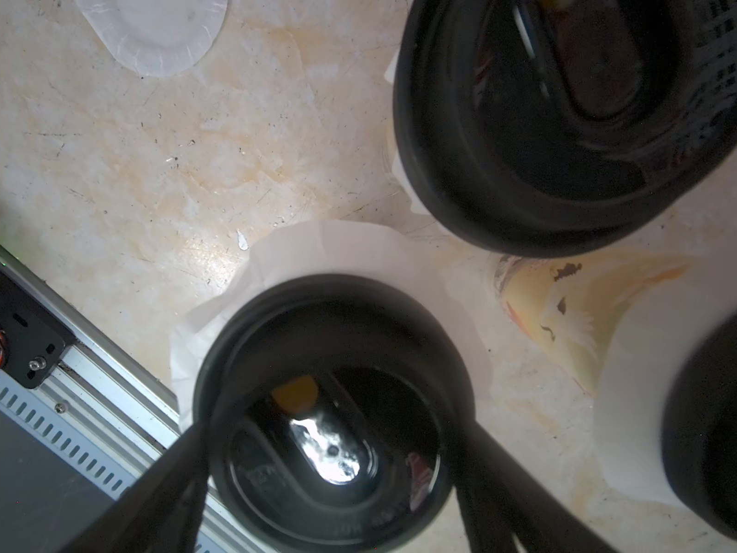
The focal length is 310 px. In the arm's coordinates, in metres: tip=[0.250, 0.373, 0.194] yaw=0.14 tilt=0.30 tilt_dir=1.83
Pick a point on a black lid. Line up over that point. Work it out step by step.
Black lid: at (333, 406)
Where the gripper would land: (330, 448)
Error right in the image ≈ 0.001 m
Error up in the image ≈ 0.016 m
Image right, in the arm's axes = (cos(yaw), sin(yaw)) = (cos(0.14), sin(0.14)) = (0.990, 0.140)
Image up, in the arm's axes = (-sin(yaw), cos(yaw)) = (-0.140, 0.990)
Move = error right × image right + error up × image up = 0.001 × (0.990, 0.140) + 0.016 × (-0.140, 0.990) = (-0.001, 0.016) m
Target = tip + move = (0.250, 0.373) + (-0.001, 0.016) = (0.249, 0.389) m
Length of the move = √((-0.001)² + 0.016²) = 0.016 m
Already lined up (within 0.02 m)? 0.016 < 0.02, so yes
